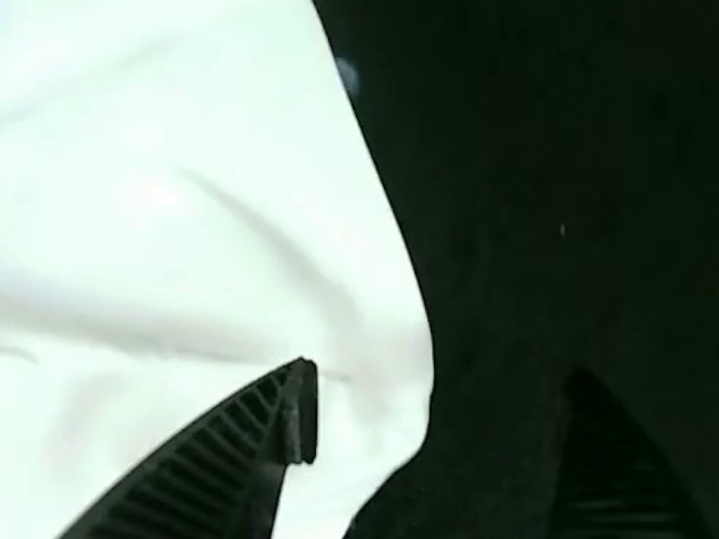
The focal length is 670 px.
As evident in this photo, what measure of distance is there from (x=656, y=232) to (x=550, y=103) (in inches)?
1.54

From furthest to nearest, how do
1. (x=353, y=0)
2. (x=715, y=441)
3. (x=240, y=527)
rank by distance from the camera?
(x=715, y=441) → (x=353, y=0) → (x=240, y=527)

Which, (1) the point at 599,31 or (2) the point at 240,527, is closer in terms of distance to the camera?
(2) the point at 240,527

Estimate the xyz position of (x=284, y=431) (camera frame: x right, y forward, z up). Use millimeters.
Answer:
(-13, 119, -29)

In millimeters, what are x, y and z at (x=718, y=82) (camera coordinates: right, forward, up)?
(72, 139, 38)

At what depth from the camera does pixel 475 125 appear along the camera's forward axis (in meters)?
0.143

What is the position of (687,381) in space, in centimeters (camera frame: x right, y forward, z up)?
(8.1, 16.9, -2.8)

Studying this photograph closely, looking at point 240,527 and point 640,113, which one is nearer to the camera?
point 240,527

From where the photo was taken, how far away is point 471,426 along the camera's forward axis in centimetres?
17.5

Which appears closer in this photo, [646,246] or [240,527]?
[240,527]

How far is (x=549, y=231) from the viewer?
0.502 ft

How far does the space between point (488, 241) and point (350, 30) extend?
0.055 meters

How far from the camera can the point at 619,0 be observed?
13.3 centimetres

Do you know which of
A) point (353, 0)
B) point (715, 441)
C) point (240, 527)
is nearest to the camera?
point (240, 527)

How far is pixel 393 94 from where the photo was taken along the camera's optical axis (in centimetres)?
14.1

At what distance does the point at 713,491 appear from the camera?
0.602ft

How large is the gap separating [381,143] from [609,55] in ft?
0.159

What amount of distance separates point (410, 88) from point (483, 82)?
1.5 centimetres

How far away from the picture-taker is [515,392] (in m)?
0.171

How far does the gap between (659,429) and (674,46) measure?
9.5 centimetres

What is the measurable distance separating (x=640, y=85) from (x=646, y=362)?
0.221ft

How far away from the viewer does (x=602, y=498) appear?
0.088 m

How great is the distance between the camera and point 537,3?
13.4 cm
